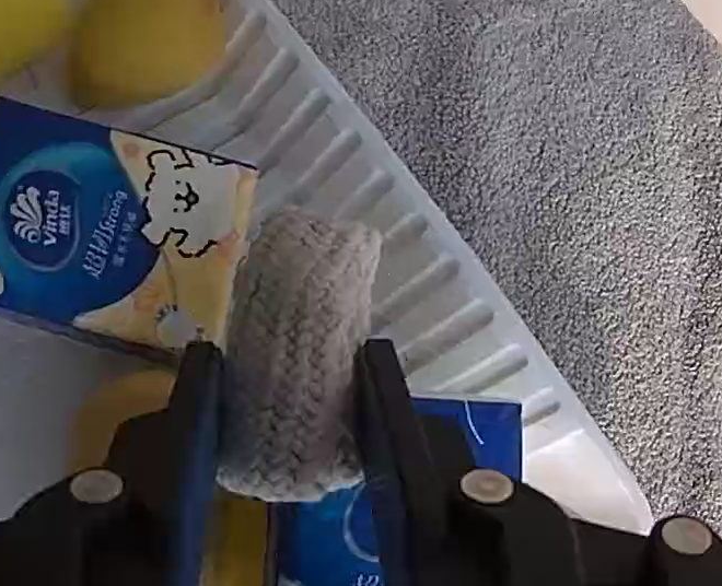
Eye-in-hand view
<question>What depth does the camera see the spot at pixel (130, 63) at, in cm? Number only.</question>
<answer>16.1</answer>
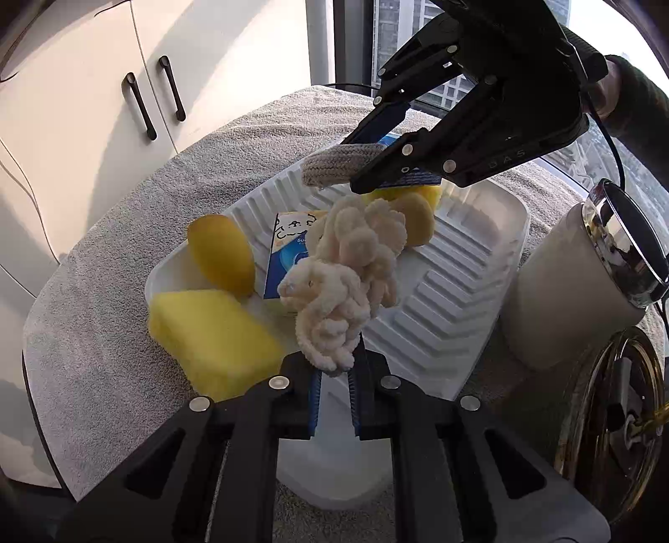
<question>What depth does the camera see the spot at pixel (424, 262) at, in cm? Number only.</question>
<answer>18.8</answer>
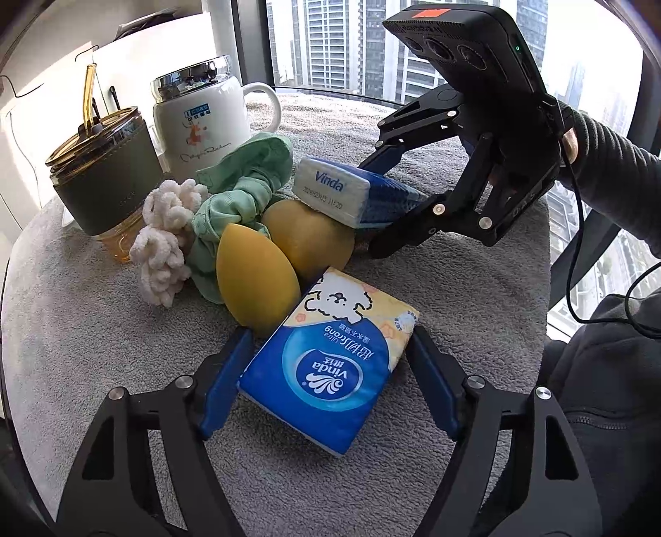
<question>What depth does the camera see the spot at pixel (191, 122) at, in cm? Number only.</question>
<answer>15.7</answer>
